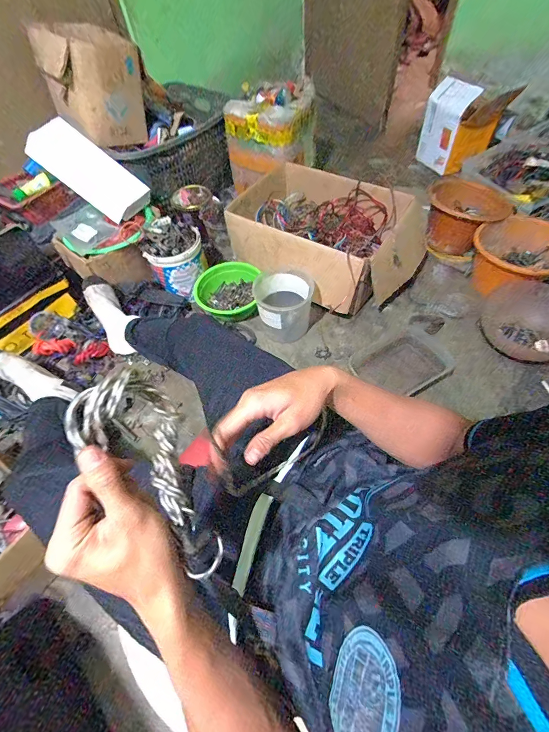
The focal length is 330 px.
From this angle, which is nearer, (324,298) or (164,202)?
(324,298)

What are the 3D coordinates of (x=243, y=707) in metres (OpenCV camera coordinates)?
(-0.024, 0.262, 0.253)

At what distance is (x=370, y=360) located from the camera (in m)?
0.925

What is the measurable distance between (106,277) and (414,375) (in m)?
0.946

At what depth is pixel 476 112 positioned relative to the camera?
1.238 metres

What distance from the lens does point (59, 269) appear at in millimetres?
1043

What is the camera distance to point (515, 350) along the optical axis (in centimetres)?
88.7

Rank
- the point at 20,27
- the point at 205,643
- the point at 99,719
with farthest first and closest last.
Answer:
the point at 20,27
the point at 99,719
the point at 205,643

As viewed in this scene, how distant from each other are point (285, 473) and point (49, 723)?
61.1cm

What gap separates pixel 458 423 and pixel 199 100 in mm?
1544

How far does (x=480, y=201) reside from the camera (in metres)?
1.043

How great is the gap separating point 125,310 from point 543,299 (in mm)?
1232

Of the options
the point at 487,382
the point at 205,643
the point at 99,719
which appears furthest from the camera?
the point at 487,382

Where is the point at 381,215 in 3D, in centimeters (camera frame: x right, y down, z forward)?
(34.4, -48.3, 105.9)

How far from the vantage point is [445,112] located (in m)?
1.274

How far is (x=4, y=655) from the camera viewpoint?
1.865 feet

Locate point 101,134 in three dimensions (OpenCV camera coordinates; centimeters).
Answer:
(-54.4, -72.7, 104.0)

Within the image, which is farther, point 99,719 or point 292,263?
point 292,263

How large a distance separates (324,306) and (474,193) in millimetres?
617

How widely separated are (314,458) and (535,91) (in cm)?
178.3

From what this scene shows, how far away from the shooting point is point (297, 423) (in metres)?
0.332

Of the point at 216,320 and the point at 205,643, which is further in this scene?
the point at 216,320

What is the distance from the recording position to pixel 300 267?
95.3 cm
